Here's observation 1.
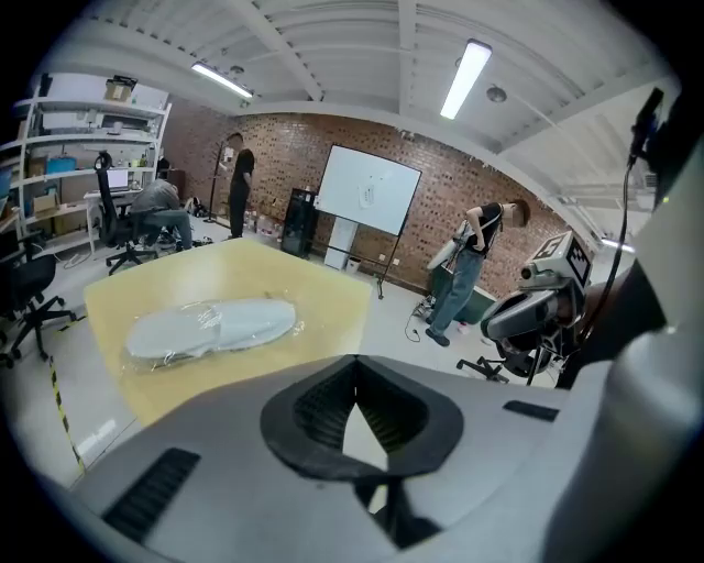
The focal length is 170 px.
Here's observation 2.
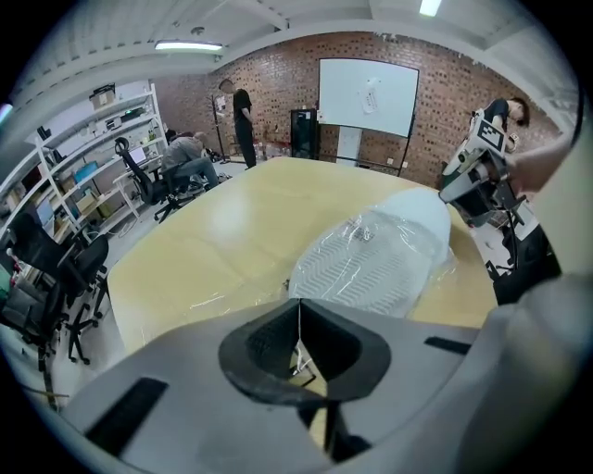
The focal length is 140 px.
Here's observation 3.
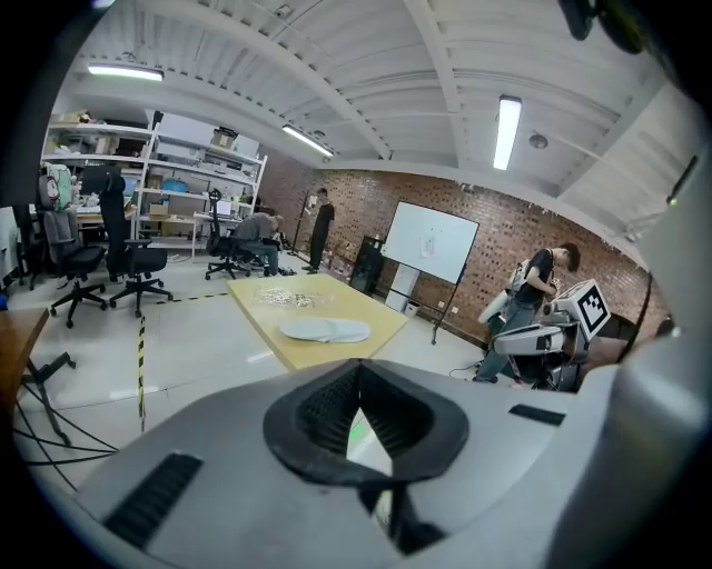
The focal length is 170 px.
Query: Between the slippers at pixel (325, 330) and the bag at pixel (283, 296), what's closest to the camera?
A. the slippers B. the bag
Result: A. the slippers
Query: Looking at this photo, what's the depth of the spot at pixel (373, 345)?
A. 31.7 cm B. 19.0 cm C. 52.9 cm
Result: C. 52.9 cm
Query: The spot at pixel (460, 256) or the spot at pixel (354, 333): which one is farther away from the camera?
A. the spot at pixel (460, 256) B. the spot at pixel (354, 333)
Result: A. the spot at pixel (460, 256)
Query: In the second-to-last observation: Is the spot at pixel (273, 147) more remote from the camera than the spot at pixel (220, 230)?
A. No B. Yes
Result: B. Yes
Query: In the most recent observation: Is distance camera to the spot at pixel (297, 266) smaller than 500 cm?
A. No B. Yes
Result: B. Yes
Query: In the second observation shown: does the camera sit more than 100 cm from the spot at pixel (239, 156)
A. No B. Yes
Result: B. Yes
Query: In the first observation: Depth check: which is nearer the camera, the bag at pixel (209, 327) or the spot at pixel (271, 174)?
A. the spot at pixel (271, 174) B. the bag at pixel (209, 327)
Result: B. the bag at pixel (209, 327)
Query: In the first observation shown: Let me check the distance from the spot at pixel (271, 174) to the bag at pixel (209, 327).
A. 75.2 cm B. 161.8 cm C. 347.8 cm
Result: C. 347.8 cm
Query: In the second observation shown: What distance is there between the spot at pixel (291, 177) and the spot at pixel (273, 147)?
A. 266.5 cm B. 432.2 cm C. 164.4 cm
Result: A. 266.5 cm
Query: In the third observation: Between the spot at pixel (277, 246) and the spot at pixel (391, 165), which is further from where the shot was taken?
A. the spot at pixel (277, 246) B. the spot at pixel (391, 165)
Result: B. the spot at pixel (391, 165)
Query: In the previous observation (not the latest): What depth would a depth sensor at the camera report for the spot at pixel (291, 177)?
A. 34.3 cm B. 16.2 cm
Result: A. 34.3 cm
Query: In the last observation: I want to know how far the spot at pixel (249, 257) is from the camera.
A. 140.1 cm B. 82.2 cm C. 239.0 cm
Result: C. 239.0 cm
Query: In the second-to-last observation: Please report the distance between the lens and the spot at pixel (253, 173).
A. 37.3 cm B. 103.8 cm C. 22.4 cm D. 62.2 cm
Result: A. 37.3 cm
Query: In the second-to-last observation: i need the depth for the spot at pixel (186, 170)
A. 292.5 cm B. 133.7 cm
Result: B. 133.7 cm
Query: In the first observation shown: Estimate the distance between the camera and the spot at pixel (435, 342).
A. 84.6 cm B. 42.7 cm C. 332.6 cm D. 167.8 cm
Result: D. 167.8 cm
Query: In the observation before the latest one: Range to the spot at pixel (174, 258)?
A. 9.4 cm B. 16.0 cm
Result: B. 16.0 cm
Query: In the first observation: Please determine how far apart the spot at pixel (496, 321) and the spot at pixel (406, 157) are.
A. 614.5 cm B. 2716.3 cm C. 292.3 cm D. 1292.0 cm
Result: C. 292.3 cm
